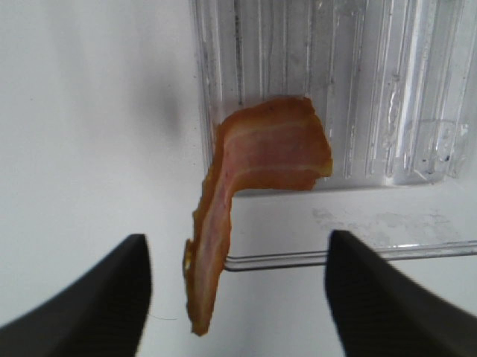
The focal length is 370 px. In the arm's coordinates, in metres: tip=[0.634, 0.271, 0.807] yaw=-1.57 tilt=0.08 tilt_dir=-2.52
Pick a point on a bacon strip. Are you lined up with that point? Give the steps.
Bacon strip: pixel (272, 145)
Where the gripper would land: (230, 190)
Error right in the picture ≈ 0.022 m
Error up in the picture ≈ 0.012 m
Picture right, in the arm's axes = (cos(yaw), sin(yaw)) = (cos(-1.57), sin(-1.57)) = (0.001, -1.000)
Picture up, in the arm's axes = (-sin(yaw), cos(yaw)) = (1.000, 0.001)
Move = error right × picture right + error up × picture up = 0.022 × (0.001, -1.000) + 0.012 × (1.000, 0.001) = (0.012, -0.022) m
Target = tip + move = (0.634, 0.271) + (0.012, -0.022) = (0.646, 0.249) m
Distance to move = √(0.012² + (-0.022)²) = 0.025 m
Lined up (within 0.02 m)? 0.025 ≥ 0.02, so no
